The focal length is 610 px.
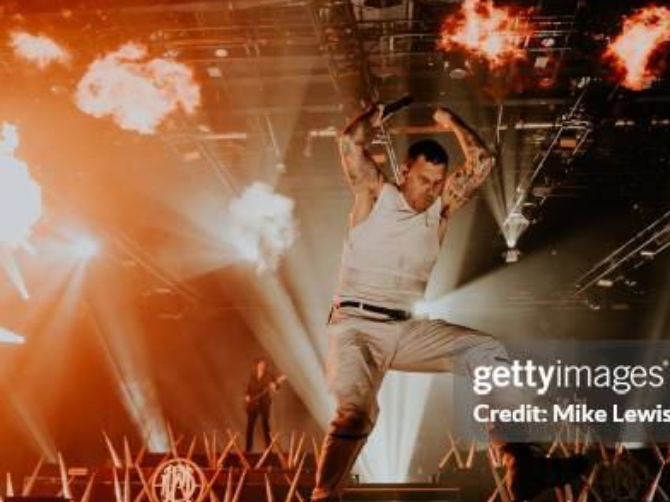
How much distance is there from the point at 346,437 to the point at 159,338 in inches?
679

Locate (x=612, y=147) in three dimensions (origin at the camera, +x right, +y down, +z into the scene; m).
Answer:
(5.44, -2.02, 11.84)

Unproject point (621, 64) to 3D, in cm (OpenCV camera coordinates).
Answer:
(432, -282, 917)

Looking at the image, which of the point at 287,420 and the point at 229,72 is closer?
the point at 229,72

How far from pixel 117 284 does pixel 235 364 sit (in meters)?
4.24

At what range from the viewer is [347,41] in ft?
28.6

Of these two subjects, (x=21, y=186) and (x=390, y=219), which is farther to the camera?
(x=21, y=186)

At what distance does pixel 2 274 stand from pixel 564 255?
14.0 meters

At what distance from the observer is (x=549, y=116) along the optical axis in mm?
11372

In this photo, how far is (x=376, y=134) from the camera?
35.8 ft

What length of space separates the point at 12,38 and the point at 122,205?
5689mm

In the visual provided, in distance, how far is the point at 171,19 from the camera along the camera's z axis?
9.24 metres

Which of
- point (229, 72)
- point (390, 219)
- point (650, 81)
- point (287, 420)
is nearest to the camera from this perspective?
point (390, 219)

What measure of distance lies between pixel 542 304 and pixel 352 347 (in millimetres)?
16156

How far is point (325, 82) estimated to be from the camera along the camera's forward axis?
11199 mm

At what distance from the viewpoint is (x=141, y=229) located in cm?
1540

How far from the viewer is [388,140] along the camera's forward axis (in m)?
10.9

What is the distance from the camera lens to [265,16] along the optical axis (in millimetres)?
9407

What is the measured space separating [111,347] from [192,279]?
3248 millimetres

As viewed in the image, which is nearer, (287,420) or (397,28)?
(397,28)

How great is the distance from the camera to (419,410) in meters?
17.8

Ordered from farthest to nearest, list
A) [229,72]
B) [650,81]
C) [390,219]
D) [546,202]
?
[546,202]
[229,72]
[650,81]
[390,219]

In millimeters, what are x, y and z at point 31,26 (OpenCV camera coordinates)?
(-4253, -3148, 8893)
